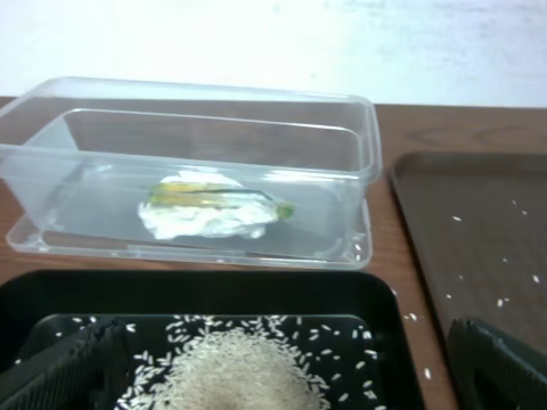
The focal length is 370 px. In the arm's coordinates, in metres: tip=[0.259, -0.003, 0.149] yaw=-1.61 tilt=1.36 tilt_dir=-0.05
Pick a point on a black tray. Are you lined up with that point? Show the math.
Black tray: pixel (340, 300)
Going straight down, the gripper lands: below the picture
Gap right in the picture ≈ 0.043 m
Gap up in the picture ≈ 0.118 m
Picture right, in the arm's axes = (cos(yaw), sin(yaw)) = (cos(-1.61), sin(-1.61)) = (-0.039, -0.999)
Picture up, in the arm's axes = (-sin(yaw), cos(yaw)) = (0.999, -0.039)
Move = gap right * picture right + gap up * picture up = 0.043 * (-0.039, -0.999) + 0.118 * (0.999, -0.039) = (0.116, -0.048) m
Target = tip + move = (0.259, -0.003) + (0.116, -0.048) = (0.375, -0.051) m
Distance to move = sqrt(0.116^2 + (-0.048)^2) = 0.126 m
Lined up (within 0.02 m)? 0.126 >= 0.02, so no
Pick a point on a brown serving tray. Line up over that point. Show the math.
Brown serving tray: pixel (528, 222)
Going straight down, the gripper lands: below the picture
Gap right in the picture ≈ 0.243 m
Gap up in the picture ≈ 0.222 m
Picture right, in the arm's axes = (cos(yaw), sin(yaw)) = (cos(-1.61), sin(-1.61)) = (-0.039, -0.999)
Picture up, in the arm's axes = (-sin(yaw), cos(yaw)) = (0.999, -0.039)
Move = gap right * picture right + gap up * picture up = 0.243 * (-0.039, -0.999) + 0.222 * (0.999, -0.039) = (0.212, -0.251) m
Target = tip + move = (0.259, -0.003) + (0.212, -0.251) = (0.471, -0.254) m
Distance to move = sqrt(0.212^2 + (-0.251)^2) = 0.329 m
Lined up already (within 0.02 m)? 0.329 >= 0.02, so no
